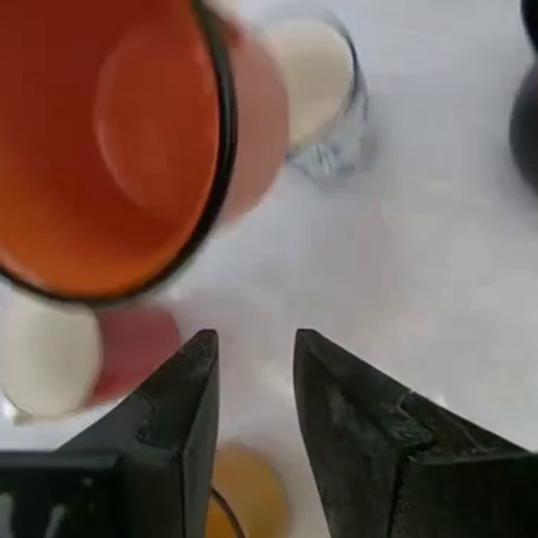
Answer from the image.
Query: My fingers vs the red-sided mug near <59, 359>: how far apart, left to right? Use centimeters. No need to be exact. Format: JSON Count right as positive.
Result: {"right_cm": -11}
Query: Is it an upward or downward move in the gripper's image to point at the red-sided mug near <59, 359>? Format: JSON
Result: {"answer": "down"}
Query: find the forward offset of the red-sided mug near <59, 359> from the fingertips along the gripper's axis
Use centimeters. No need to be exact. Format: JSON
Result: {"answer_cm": 18}
